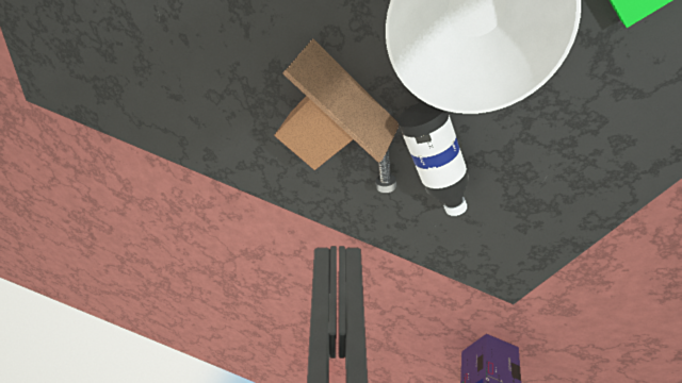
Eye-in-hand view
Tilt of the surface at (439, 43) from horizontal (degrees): 48 deg
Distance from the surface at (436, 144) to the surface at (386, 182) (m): 0.124 m
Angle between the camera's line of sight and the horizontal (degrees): 46 deg
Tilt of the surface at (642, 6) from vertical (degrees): 90 deg
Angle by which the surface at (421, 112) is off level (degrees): 90 deg
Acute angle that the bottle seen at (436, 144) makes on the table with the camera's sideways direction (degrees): 64 deg
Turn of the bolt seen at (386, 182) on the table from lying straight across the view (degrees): 81 deg
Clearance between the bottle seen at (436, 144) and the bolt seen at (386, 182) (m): 0.034 m
